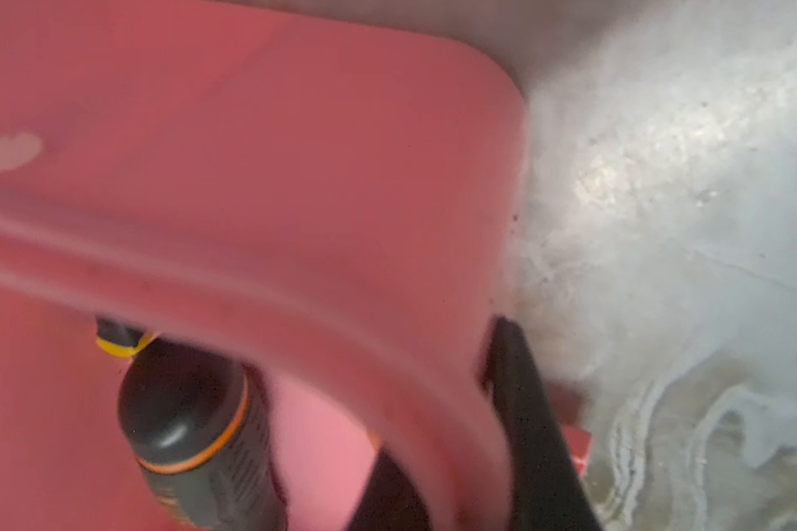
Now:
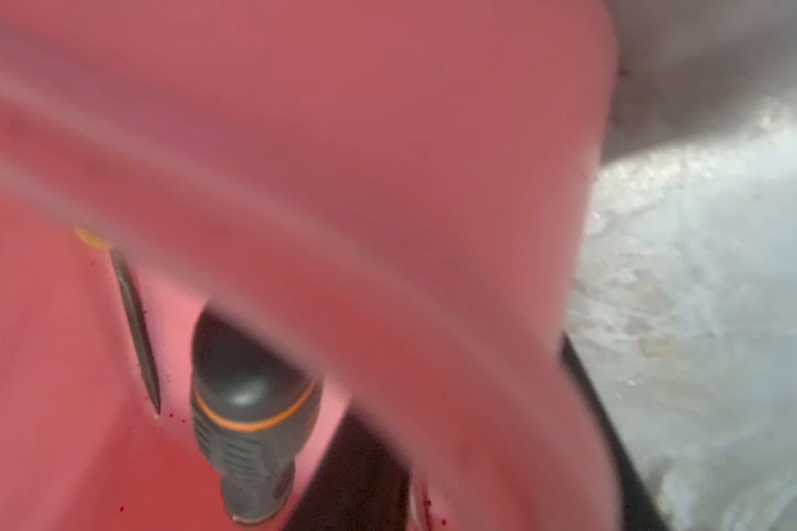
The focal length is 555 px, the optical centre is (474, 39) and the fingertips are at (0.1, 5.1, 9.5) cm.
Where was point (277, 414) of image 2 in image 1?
[208, 446]
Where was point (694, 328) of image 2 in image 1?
[533, 277]
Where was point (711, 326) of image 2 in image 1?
[544, 272]
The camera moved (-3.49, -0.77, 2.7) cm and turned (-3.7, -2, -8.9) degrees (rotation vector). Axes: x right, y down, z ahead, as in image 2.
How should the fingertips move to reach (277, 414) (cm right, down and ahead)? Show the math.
Same point in image 1: (208, 446)
Lens distortion: small
Without the rotation = (208, 446) rotated by (3.7, 2, 8.9) degrees = (188, 346)
Shift in x = 188 - 277 = -89 px
Pixels from centre = 188 - 474 = -286 px
Depth = (focal length * move right - pixels from centre * move ahead) / shift = (555 * (-3.49) - (-286) * 2.7) / (-89) = (-1936.95 - (-772.2)) / (-89) = -1164.75 / (-89) = 13.1 cm
Right of the camera ≈ -4.7 cm
Down from the camera ≈ 8.3 cm
Offset = (right, down, depth) - fingertips = (-4.7, 8.3, 13.1) - (0.1, 5.1, 9.5) = (-4.8, 3.2, 3.6) cm
Between the fingers? no
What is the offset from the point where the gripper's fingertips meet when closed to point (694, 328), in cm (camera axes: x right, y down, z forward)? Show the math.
Same point in image 1: (533, 277)
Lens distortion: small
Without the rotation = (533, 277) rotated by (3.7, 2, 8.9) degrees = (517, 244)
Shift in x = 517 - 694 = -177 px
Pixels from centre = 517 - 474 = 43 px
Depth = (focal length * move right - pixels from centre * move ahead) / shift = (555 * (-3.49) - 43 * 2.7) / (-177) = (-1936.95 - 116.1) / (-177) = -2053.05 / (-177) = 11.6 cm
Right of the camera ≈ 4.6 cm
Down from the camera ≈ 5.7 cm
Offset = (right, down, depth) - fingertips = (4.6, 5.7, 11.6) - (0.1, 5.1, 9.5) = (4.5, 0.6, 2.1) cm
Between the fingers? no
